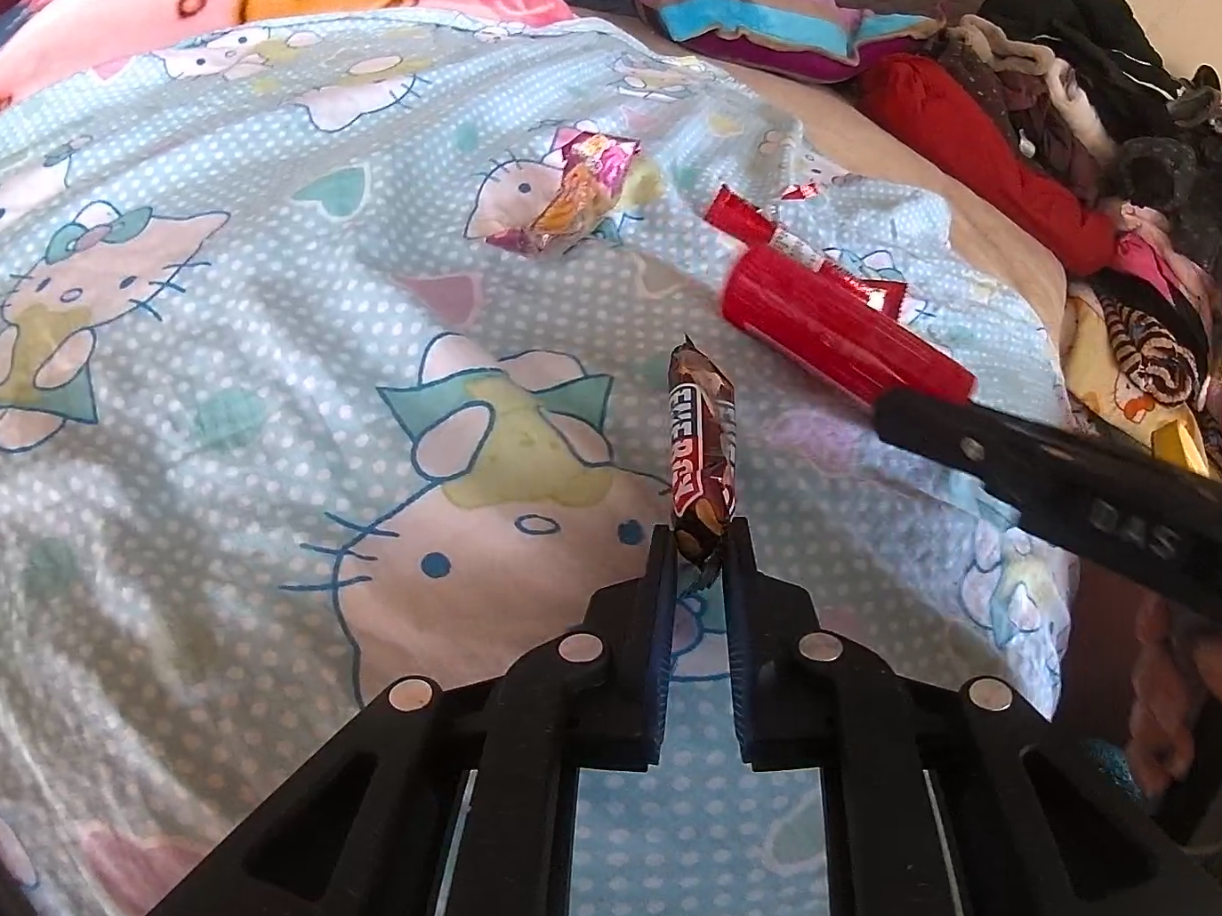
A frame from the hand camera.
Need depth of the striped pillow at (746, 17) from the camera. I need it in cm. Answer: 56.3 cm.
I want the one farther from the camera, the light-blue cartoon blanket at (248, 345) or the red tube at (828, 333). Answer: The red tube.
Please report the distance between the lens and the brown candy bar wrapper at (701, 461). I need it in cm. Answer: 12.0 cm.
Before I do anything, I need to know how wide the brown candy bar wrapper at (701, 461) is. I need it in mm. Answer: 15 mm.
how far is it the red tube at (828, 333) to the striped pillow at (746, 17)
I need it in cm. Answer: 61.3 cm.
